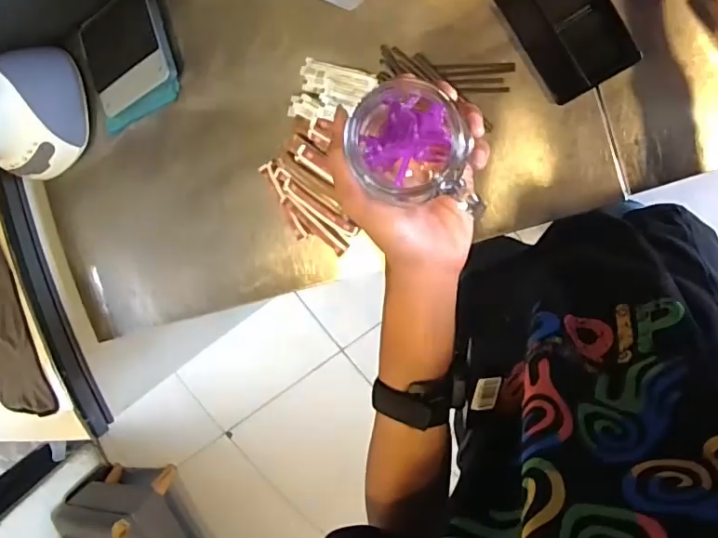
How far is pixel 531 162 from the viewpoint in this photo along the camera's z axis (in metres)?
0.581

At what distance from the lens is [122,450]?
2198mm

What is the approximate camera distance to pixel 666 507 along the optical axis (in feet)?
0.797

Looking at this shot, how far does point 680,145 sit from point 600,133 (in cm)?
8.8

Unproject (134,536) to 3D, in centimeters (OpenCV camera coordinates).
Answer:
(-82.2, 91.0, 171.1)

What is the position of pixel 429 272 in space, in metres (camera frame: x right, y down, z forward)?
(0.045, 0.002, 0.366)

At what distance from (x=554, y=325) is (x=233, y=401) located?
151.6cm

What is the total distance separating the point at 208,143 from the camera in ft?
2.333

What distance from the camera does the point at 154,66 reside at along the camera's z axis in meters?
0.656

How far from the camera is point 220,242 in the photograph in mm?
741

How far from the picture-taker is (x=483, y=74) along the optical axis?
1.877 ft

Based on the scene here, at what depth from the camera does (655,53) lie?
1.646ft

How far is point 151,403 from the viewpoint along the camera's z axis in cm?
191.5

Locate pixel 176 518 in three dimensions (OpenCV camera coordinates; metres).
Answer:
(-0.751, 0.950, 1.986)
